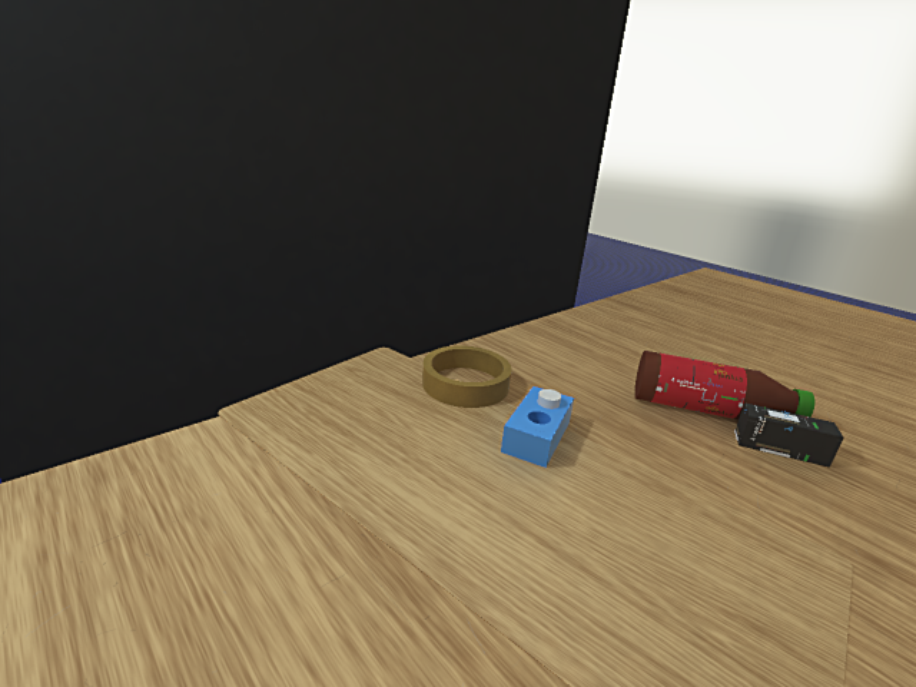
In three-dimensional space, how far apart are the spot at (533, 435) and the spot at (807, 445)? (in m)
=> 0.253
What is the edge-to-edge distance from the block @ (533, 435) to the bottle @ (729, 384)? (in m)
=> 0.085
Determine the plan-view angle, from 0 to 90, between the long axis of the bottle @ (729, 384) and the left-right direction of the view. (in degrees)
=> 17
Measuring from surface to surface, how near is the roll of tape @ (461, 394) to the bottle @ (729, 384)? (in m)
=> 0.131
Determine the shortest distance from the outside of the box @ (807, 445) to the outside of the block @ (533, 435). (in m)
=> 0.156
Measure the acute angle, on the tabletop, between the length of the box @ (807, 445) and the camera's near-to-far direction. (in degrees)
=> 72
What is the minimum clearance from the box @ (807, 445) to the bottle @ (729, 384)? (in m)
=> 0.007
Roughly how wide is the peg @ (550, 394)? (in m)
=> 0.020
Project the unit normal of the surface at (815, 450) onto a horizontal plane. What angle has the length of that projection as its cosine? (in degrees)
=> 0
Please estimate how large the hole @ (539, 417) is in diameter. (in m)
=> 0.020
